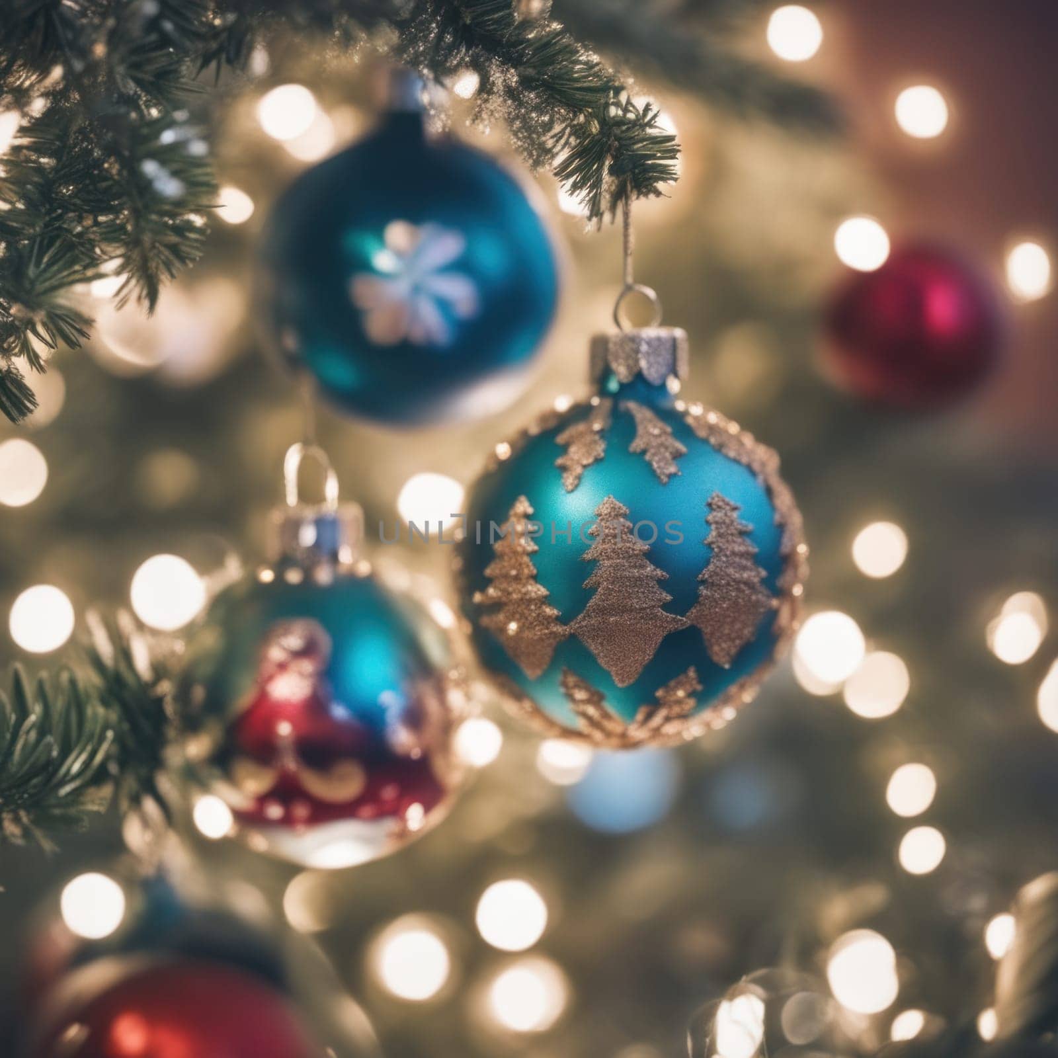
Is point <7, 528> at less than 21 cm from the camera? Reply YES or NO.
NO

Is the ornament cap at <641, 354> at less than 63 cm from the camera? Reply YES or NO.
YES

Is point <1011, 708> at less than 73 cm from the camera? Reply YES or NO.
YES

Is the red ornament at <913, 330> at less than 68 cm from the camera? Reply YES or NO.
YES

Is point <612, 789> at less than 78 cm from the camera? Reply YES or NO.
YES

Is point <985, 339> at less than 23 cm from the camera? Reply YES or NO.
NO

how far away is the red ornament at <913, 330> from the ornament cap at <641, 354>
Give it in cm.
19.7

